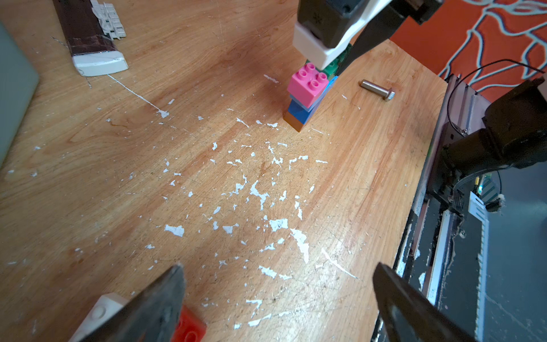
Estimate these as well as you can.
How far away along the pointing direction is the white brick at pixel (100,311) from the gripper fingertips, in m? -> It's 0.02 meters.
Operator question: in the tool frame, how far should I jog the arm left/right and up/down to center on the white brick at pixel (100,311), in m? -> Go 0.13 meters left and 0.07 meters down.
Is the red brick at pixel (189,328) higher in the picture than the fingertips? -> No.
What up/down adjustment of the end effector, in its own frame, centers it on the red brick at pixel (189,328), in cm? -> The up/down move of the end effector in its own frame that lines it up with the red brick at pixel (189,328) is 9 centimeters down.
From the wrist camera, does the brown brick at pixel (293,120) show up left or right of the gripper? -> I'd say right.
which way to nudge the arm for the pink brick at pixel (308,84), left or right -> For the pink brick at pixel (308,84), it's right.
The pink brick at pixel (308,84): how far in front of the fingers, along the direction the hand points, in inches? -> About 6 inches, forward only.
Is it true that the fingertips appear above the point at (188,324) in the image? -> Yes.
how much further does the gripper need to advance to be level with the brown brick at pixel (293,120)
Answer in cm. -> 22 centimeters more.
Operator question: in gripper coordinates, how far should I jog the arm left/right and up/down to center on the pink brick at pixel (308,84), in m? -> Move the gripper 0.03 meters right and 0.07 meters up.
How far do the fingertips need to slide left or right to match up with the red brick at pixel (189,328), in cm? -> Close to 7 centimeters left.
